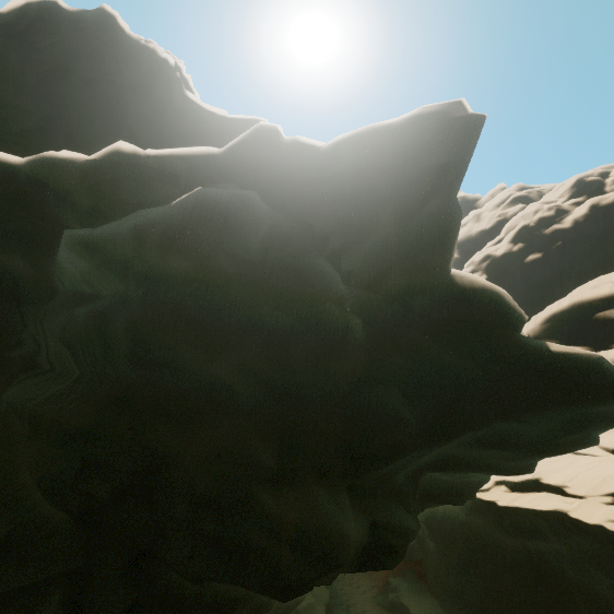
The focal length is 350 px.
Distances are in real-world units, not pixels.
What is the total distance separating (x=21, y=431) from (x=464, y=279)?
26.2 ft

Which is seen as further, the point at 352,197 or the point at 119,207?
the point at 119,207

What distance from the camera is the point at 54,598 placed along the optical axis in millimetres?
4721

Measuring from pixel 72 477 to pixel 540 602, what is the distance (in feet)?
65.6

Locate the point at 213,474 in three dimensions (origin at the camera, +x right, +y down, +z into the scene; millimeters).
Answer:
(-1143, 2063, 4379)

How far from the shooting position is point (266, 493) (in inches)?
171

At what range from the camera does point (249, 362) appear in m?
4.74

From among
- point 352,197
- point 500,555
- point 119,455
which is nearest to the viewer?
point 119,455

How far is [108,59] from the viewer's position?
30569 mm

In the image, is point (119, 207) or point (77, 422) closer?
point (77, 422)

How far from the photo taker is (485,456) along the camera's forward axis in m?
5.94

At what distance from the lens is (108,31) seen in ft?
104

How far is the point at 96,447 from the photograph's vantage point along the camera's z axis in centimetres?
484

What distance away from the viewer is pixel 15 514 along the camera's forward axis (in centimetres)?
524

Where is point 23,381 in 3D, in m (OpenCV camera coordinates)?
(-5.01, 1.32, 6.37)

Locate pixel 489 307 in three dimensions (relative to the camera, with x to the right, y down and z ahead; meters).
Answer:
(3.10, 0.01, 5.81)

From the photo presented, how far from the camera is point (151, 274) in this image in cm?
482

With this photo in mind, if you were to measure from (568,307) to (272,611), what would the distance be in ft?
94.4

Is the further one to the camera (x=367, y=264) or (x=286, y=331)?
(x=367, y=264)

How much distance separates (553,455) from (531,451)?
53 centimetres

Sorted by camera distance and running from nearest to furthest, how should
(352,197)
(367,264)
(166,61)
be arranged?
(352,197), (367,264), (166,61)

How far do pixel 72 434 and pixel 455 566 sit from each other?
20881 mm

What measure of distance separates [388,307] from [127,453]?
4.32 meters
